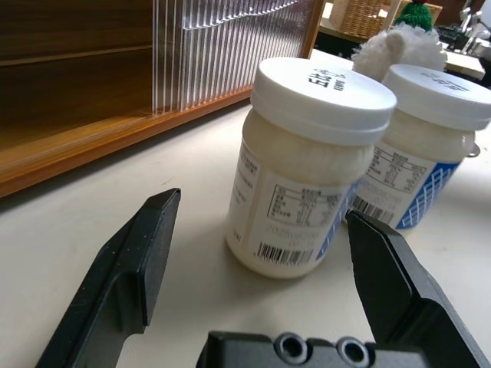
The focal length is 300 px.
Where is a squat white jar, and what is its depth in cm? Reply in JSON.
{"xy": [316, 120], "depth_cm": 11.0}
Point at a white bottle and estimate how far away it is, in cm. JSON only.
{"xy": [442, 107], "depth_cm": 14.7}
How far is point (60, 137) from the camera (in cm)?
21.2
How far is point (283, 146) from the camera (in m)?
0.119
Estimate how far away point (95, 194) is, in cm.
19.4
